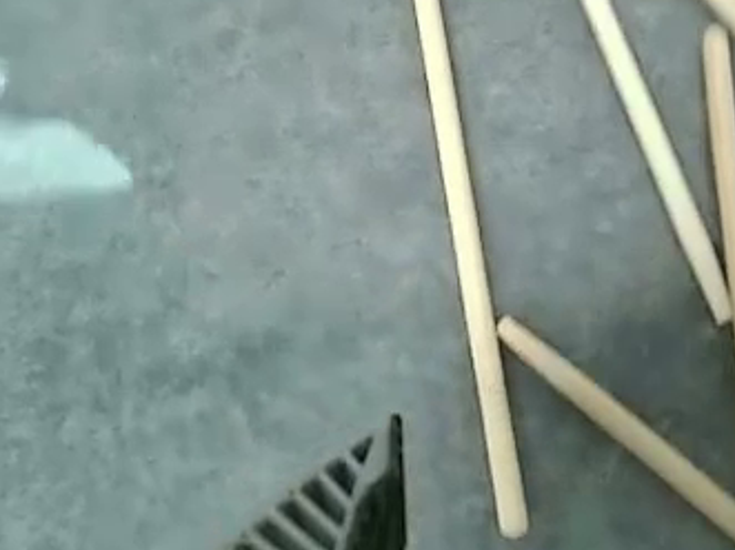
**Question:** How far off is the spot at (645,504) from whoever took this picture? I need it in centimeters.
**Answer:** 16.8 centimeters

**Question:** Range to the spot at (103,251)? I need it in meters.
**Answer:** 0.188 meters

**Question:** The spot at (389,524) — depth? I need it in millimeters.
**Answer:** 116 millimeters

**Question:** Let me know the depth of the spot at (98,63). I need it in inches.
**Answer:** 7.7 inches

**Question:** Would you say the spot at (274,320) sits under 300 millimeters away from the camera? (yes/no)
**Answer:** yes

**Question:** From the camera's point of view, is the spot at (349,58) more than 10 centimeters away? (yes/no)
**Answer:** yes

